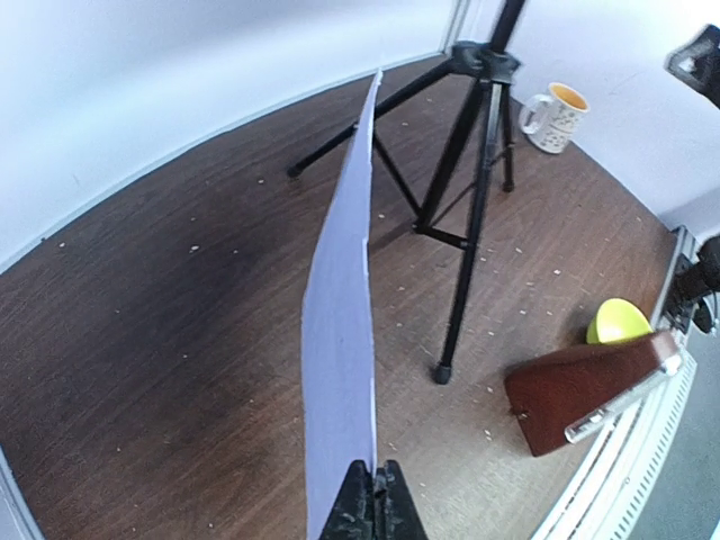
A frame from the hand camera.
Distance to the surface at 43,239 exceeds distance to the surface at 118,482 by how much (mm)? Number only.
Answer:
117
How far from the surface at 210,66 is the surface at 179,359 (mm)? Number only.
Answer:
419
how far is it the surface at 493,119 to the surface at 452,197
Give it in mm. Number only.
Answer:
270
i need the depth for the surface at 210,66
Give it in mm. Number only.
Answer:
472
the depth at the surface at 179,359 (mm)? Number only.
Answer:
374
